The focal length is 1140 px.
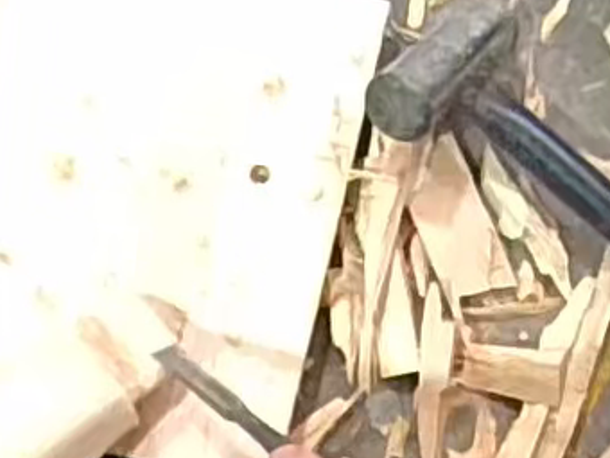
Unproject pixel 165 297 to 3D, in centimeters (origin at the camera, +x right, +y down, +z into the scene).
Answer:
(-6.0, 3.0, 50.2)

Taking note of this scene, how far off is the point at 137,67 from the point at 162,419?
0.519 feet

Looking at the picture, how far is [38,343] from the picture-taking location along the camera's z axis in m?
0.50

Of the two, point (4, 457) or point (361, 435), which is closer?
point (4, 457)

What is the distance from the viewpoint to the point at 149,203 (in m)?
0.51

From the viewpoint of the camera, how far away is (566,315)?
50.6cm

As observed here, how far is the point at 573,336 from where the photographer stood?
1.649ft

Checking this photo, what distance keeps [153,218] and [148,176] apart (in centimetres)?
1.9

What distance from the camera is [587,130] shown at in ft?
1.75

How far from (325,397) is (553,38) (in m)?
0.20

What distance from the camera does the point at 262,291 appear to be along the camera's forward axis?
502mm

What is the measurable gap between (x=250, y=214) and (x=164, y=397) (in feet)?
0.29

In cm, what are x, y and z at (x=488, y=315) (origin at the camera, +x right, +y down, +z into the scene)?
(8.4, 3.9, 51.5)

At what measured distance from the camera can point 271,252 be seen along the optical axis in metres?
0.51

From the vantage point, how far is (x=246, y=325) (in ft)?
1.64

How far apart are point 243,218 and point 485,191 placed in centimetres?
11.2

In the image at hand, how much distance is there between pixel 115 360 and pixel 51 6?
17.1 centimetres

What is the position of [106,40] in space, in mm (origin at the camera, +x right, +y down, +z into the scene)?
(-89, -85, 529)

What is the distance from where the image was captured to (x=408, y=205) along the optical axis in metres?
0.52

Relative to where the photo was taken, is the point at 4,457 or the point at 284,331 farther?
the point at 284,331

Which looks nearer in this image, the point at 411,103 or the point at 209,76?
the point at 411,103
